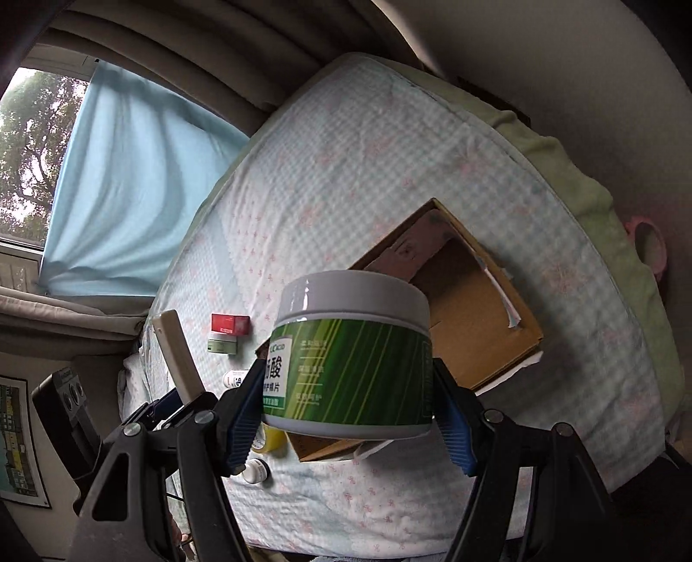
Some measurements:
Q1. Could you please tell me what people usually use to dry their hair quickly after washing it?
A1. A hair dryer

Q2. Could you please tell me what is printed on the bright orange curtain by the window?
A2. The curtain is light blue, with no visible print.

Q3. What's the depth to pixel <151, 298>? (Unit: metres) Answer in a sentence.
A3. In camera coordinates, pixel <151, 298> has a depth of 1.217 metres.

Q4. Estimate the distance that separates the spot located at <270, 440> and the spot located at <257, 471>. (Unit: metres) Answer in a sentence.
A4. Taking depth into account, the spot located at <270, 440> and the spot located at <257, 471> are 0.104 metres apart.

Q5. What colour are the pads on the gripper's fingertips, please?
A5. Blue

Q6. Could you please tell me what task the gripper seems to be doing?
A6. Moving a jar near a cardboard box

